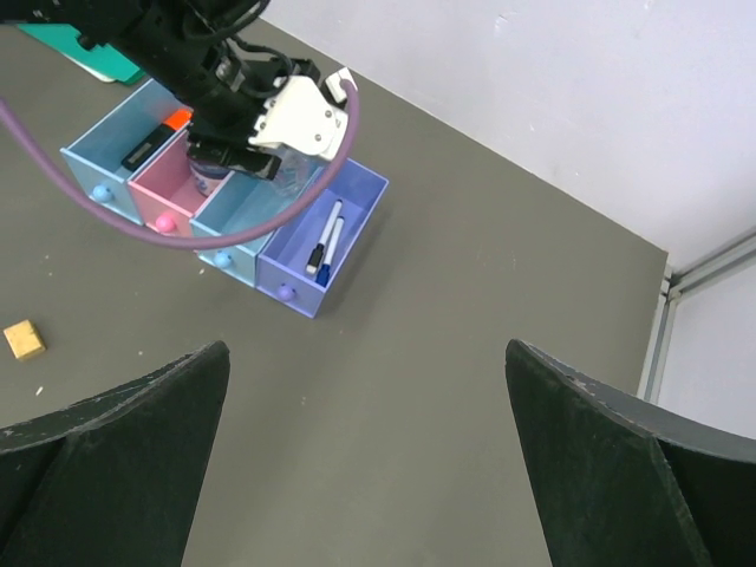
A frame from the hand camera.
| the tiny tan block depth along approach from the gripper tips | 162 mm. |
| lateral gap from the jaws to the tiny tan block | 331 mm to the left. |
